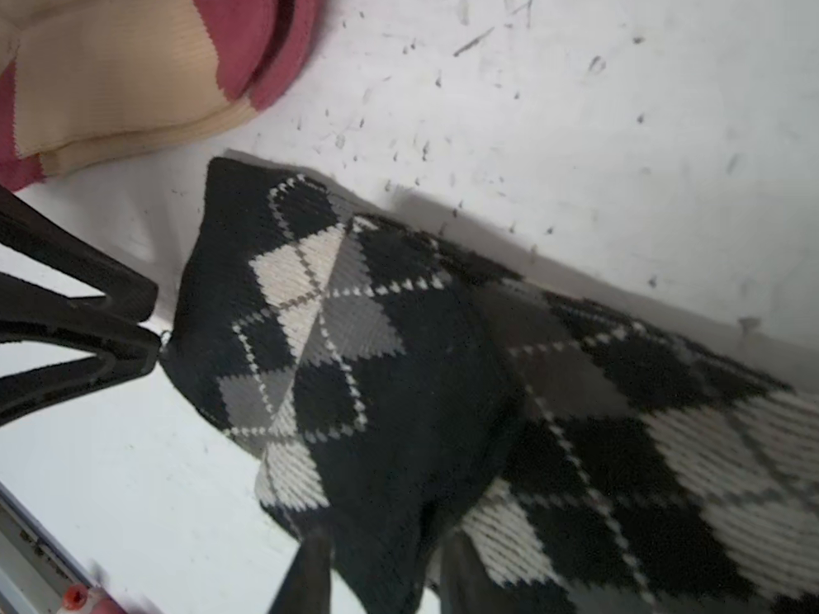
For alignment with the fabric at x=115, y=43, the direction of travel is left.
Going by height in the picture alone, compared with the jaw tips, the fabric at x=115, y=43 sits higher.
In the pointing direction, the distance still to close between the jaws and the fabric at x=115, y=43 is 6 inches.
